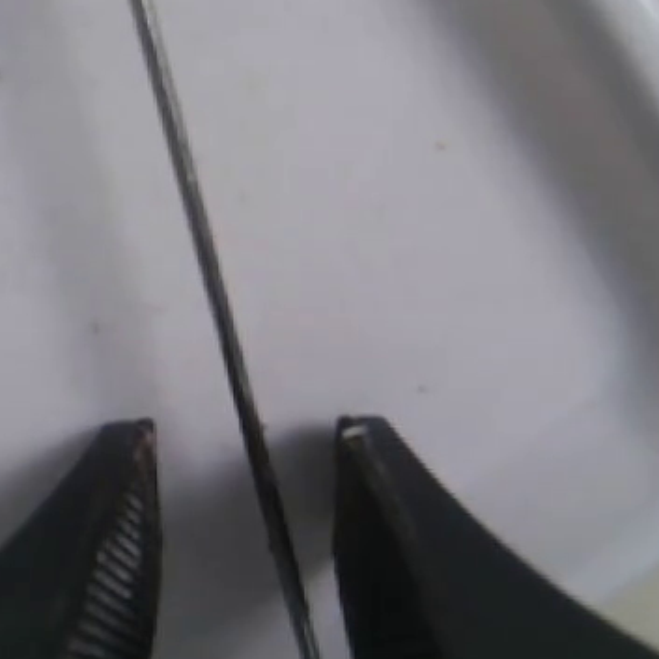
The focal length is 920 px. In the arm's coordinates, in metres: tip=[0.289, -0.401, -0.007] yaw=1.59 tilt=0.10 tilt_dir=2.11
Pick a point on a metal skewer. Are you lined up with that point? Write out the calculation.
Metal skewer: pixel (299, 600)
Spot straight below the gripper: (246, 478)
Error right in the image: about 0.008 m
Error up in the image: about -0.018 m
Image right, in the arm's axes = (cos(yaw), sin(yaw)) = (cos(1.59), sin(1.59)) = (-0.019, 1.000)
Image up, in the arm's axes = (-sin(yaw), cos(yaw)) = (-1.000, -0.019)
Move = error right * image right + error up * image up = 0.008 * (-0.019, 1.000) + (-0.018) * (-1.000, -0.019) = (0.018, 0.008) m
New position = tip + move = (0.289, -0.401) + (0.018, 0.008) = (0.307, -0.393) m
Distance to move = sqrt(0.018^2 + 0.008^2) = 0.01970 m
Lined up (within 0.02 m)? 0.01970 < 0.02, so yes
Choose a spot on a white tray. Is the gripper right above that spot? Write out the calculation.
White tray: pixel (503, 226)
Spot straight below the gripper: (246, 478)
Error right in the image: about 0.032 m
Error up in the image: about 0.033 m
Image right, in the arm's axes = (cos(yaw), sin(yaw)) = (cos(1.59), sin(1.59)) = (-0.019, 1.000)
Image up, in the arm's axes = (-sin(yaw), cos(yaw)) = (-1.000, -0.019)
Move = error right * image right + error up * image up = 0.032 * (-0.019, 1.000) + 0.033 * (-1.000, -0.019) = (-0.034, 0.031) m
New position = tip + move = (0.289, -0.401) + (-0.034, 0.031) = (0.255, -0.370) m
Distance to move = sqrt((-0.034)^2 + 0.031^2) = 0.046 m
Lined up (within 0.02 m)? 0.046 >= 0.02, so no
